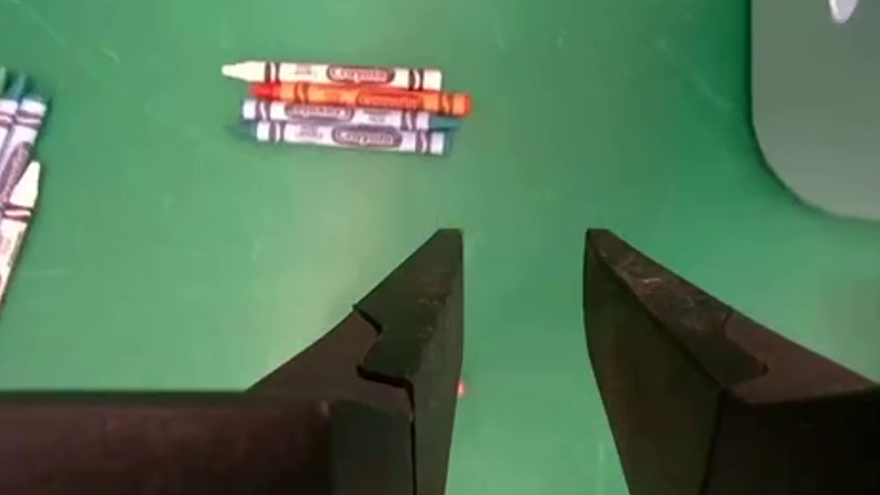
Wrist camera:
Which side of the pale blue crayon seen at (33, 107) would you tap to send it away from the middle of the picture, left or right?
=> Right.
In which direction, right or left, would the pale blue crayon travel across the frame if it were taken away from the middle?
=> Left.
